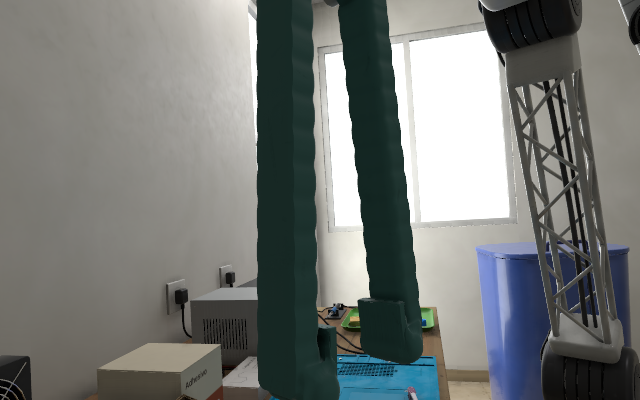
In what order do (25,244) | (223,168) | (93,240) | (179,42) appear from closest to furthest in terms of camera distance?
(25,244), (93,240), (179,42), (223,168)

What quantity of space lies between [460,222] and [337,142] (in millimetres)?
951

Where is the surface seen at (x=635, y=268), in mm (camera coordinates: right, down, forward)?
(1785, 387, 2365)

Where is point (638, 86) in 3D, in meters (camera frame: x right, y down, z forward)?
(1.808, -0.644, 2.372)

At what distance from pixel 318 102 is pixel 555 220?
1637 mm

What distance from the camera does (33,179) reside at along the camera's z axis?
770mm

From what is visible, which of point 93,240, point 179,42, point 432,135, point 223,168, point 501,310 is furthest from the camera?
point 432,135

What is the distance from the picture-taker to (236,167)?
64.30 inches

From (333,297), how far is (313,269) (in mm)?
2607

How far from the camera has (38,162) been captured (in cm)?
78.3

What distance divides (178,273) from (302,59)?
1079 mm

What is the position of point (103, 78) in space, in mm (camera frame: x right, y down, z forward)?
(-498, -279, 962)

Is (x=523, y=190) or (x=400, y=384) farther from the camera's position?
(x=523, y=190)

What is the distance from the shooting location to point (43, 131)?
798 millimetres

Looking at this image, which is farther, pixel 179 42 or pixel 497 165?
pixel 497 165

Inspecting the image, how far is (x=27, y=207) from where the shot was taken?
2.477 feet

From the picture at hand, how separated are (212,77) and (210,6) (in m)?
0.263

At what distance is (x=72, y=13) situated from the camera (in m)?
0.885

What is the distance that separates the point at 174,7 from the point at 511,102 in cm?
104.4

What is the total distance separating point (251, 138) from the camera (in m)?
1.801

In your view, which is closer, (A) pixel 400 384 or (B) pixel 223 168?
(A) pixel 400 384

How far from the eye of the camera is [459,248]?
2.588 meters

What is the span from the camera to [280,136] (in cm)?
23.9
